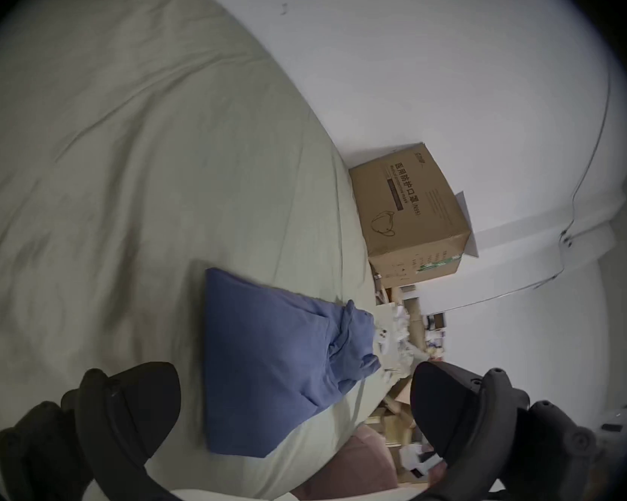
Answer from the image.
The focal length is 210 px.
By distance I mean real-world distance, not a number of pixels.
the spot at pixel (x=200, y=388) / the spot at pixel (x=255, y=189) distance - 9.1 inches.
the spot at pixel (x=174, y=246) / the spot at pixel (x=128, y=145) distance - 3.7 inches.
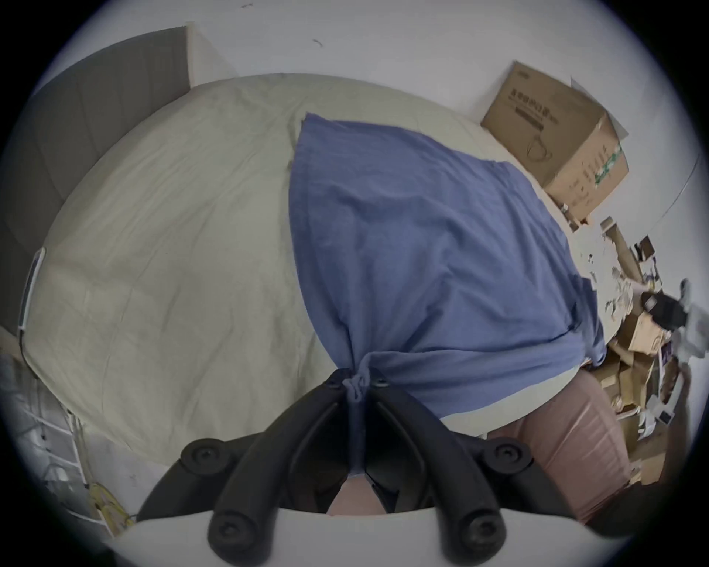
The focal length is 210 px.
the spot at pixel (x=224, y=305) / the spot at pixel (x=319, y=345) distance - 3.0 inches.
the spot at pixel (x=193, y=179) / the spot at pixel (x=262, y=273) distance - 6.7 inches.
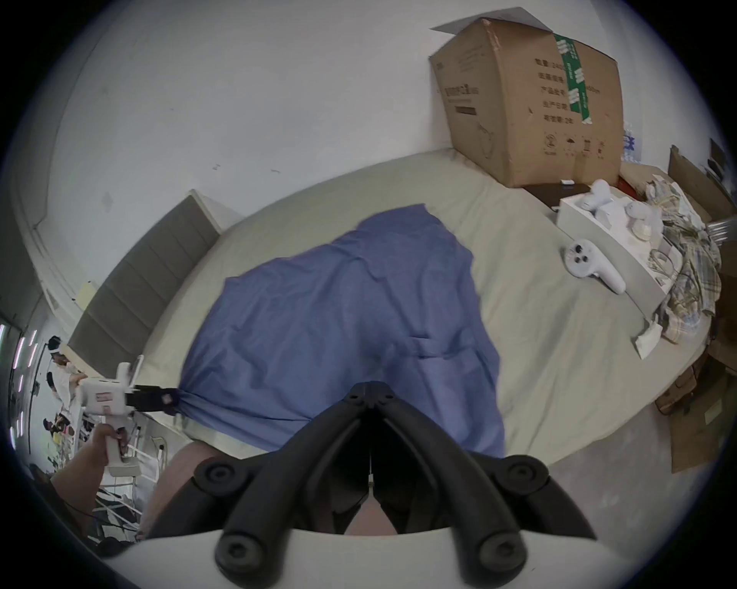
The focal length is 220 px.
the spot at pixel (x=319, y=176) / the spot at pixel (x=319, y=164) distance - 2.6 inches.
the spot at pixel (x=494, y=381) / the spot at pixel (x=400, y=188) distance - 24.6 inches.
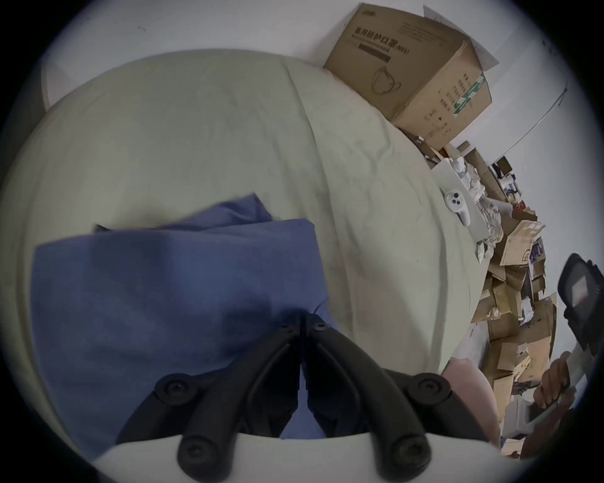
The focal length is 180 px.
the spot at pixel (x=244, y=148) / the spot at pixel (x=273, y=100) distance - 6.3 inches.
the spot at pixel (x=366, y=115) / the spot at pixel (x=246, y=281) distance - 20.0 inches.
